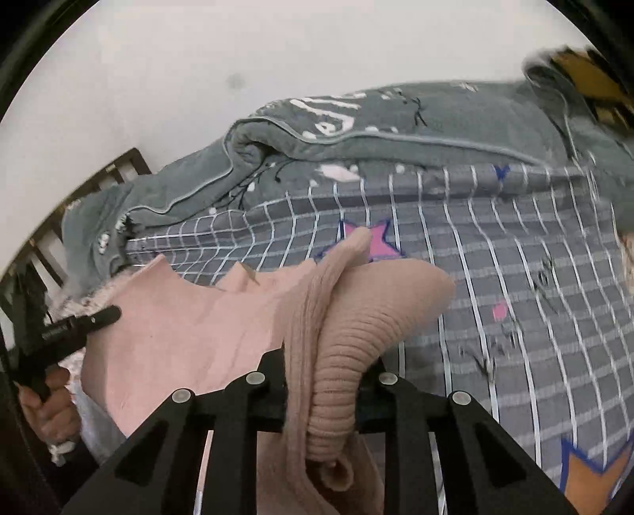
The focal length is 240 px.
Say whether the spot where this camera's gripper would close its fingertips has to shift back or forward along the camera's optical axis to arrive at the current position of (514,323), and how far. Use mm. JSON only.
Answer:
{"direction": "forward", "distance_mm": 57}

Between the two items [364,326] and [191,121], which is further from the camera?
[191,121]

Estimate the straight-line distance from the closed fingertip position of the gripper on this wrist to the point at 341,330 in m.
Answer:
0.045

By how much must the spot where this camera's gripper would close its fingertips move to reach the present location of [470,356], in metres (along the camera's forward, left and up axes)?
(0.053, -0.133, -0.042)

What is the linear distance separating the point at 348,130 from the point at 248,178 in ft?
0.686

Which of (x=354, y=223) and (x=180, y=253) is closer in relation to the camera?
(x=354, y=223)

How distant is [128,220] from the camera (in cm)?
47.5

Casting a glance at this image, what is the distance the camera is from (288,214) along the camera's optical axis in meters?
0.414

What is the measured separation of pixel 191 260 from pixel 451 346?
0.481 meters

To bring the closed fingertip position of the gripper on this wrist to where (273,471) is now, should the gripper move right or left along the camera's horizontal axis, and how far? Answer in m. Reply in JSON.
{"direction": "left", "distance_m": 0.018}

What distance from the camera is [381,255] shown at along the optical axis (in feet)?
1.039

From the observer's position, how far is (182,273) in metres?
0.427

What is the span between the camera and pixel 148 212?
478 millimetres

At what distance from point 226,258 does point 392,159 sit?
0.334 metres

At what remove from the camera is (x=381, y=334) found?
0.090m

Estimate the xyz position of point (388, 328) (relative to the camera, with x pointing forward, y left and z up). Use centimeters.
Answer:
(9.3, -2.7, -2.3)

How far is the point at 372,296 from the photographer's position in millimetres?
104

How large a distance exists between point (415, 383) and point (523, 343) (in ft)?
0.383

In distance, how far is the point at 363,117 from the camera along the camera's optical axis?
0.393 meters

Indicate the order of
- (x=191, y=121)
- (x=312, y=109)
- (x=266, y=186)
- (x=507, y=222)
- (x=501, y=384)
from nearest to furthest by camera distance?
(x=501, y=384), (x=507, y=222), (x=266, y=186), (x=312, y=109), (x=191, y=121)

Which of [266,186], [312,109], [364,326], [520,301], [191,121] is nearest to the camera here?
[364,326]

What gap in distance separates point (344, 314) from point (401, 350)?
0.155m

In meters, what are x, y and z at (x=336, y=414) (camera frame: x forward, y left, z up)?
(0.069, -0.005, -0.047)

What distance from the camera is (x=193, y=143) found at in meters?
0.801

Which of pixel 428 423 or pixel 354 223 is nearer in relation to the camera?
pixel 428 423

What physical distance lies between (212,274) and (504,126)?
566mm

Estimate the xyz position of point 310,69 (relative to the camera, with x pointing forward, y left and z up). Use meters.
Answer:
(0.537, 0.033, 0.583)
